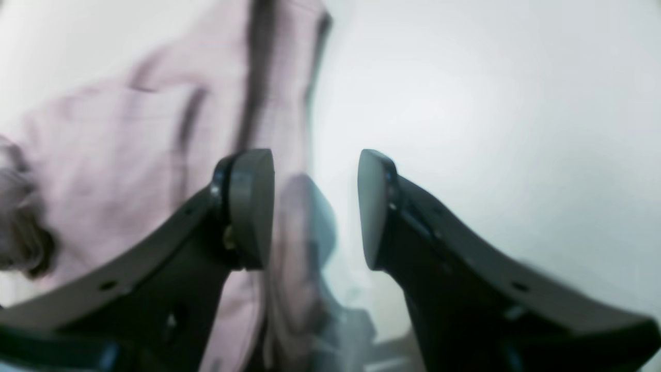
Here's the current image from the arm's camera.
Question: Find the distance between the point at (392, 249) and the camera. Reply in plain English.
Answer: The z-distance from the camera to the point at (392, 249) is 8.5 cm.

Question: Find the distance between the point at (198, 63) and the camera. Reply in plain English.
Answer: The z-distance from the camera to the point at (198, 63) is 16.6 cm.

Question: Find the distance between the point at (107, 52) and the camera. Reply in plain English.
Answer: The z-distance from the camera to the point at (107, 52) is 22.6 cm.

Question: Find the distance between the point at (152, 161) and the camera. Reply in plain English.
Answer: The z-distance from the camera to the point at (152, 161) is 17.0 cm.

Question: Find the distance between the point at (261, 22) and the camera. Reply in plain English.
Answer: The z-distance from the camera to the point at (261, 22) is 14.9 cm.

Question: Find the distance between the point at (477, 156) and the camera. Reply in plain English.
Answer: The z-distance from the camera to the point at (477, 156) is 11.1 cm.

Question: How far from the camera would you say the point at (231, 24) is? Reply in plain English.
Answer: From where the picture was taken, the point at (231, 24) is about 15.4 cm away.

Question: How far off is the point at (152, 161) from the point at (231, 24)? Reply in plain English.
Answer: The point at (231, 24) and the point at (152, 161) sit about 9.3 cm from each other.

